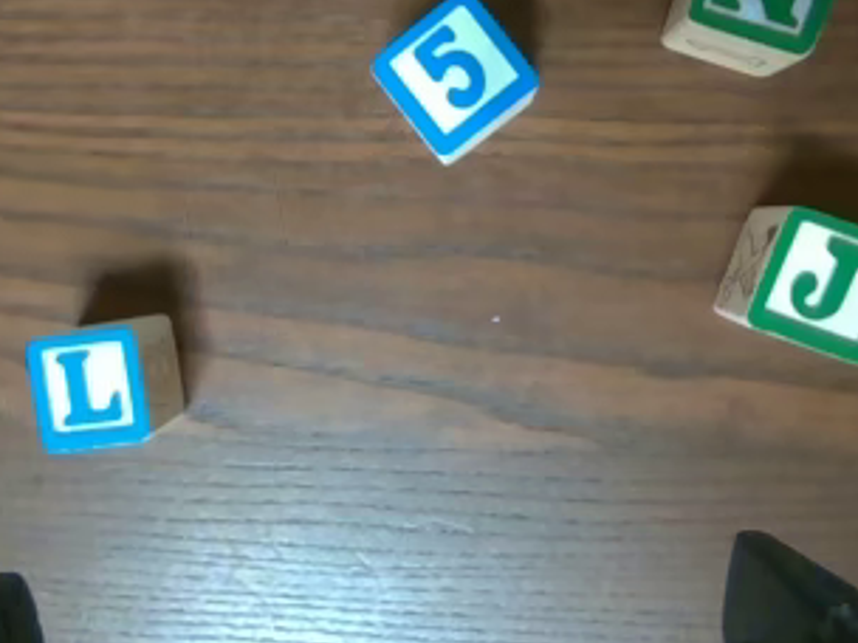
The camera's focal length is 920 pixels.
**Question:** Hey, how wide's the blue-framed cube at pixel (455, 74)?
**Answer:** About 30 millimetres across.

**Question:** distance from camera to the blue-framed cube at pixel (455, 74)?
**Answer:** 218 millimetres, roughly.

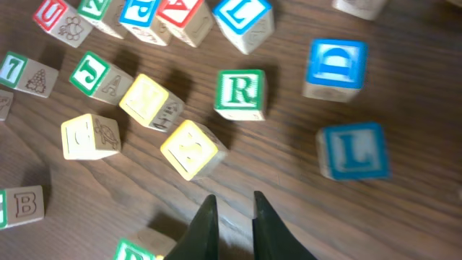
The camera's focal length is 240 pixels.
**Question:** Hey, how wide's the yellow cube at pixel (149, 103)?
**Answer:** About 40 millimetres across.

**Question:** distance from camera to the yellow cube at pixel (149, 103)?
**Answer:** 168 millimetres, roughly.

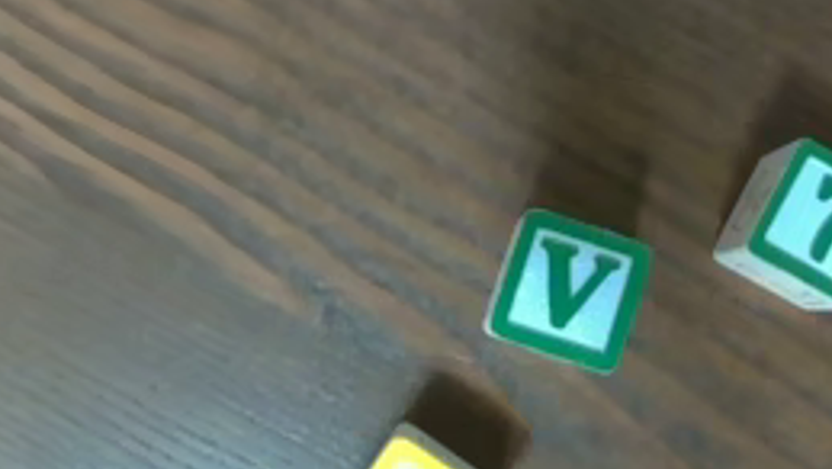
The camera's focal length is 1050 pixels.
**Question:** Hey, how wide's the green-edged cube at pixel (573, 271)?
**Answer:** About 31 millimetres across.

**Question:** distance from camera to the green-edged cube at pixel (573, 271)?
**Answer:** 233 millimetres, roughly.

